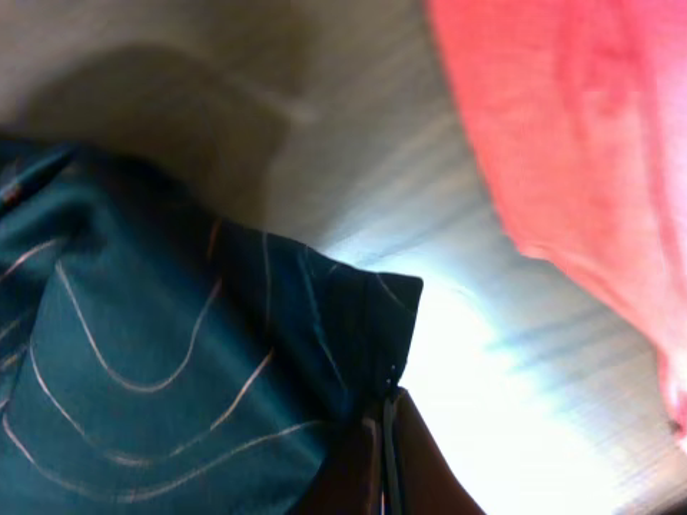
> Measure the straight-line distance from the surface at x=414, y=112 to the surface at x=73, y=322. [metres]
They're about 0.121 metres apart.
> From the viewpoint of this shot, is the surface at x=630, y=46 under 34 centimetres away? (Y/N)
Y
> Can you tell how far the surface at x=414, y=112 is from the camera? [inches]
Roughly 5.9 inches.
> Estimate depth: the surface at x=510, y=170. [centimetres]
Looks like 15.0 centimetres.
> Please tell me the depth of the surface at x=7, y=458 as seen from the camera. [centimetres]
Approximately 15.1 centimetres.
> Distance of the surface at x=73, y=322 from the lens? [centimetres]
Approximately 13.9 centimetres.
